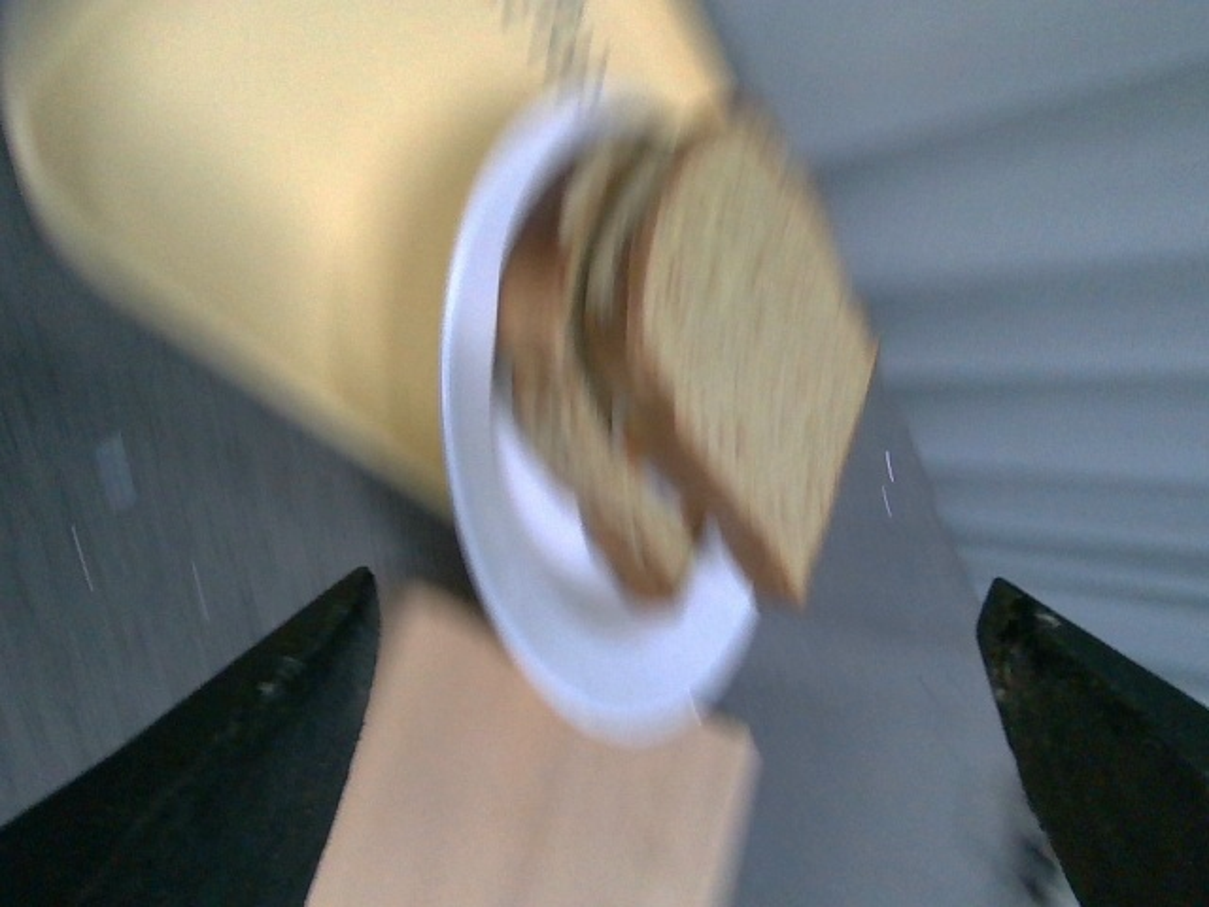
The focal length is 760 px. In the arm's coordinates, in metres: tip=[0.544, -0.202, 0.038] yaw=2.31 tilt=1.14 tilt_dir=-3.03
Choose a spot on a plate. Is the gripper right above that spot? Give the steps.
Plate: at (628, 671)
Going straight down, the gripper lands at: (206, 632)
Offset right in the image ~ 0.124 m
Offset up in the image ~ -0.003 m
Image right, in the arm's axes = (cos(yaw), sin(yaw)) = (cos(2.31), sin(2.31)) = (-0.674, 0.739)
Image up, in the arm's axes = (-sin(yaw), cos(yaw)) = (-0.739, -0.674)
Move = offset right * image right + offset up * image up = 0.124 * (-0.674, 0.739) + (-0.003) * (-0.739, -0.674) = (-0.081, 0.094) m
Goal = tip + move = (0.544, -0.202) + (-0.081, 0.094) = (0.463, -0.108) m
Distance to move = sqrt((-0.081)**2 + 0.094**2) = 0.124 m
Lined up (within 0.02 m)? 0.124 >= 0.02, so no
